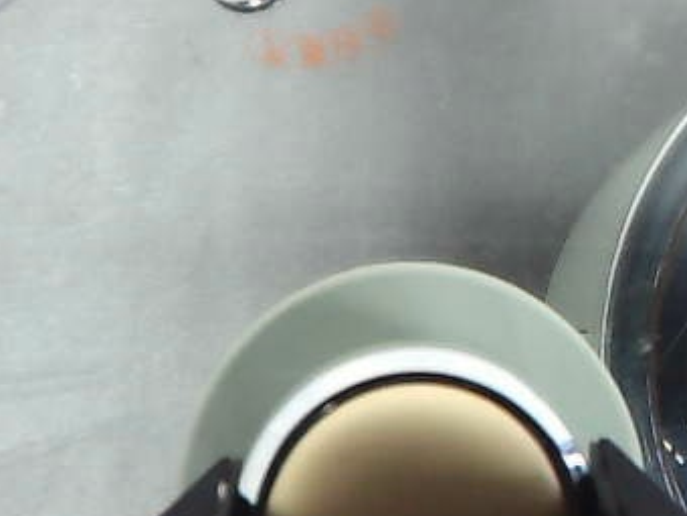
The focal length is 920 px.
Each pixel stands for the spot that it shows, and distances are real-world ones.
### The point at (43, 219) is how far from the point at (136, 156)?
48 millimetres

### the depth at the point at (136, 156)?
417 millimetres

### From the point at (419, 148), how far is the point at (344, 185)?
37 millimetres

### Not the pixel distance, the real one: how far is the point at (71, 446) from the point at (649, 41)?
300 millimetres

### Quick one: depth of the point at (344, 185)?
409 millimetres

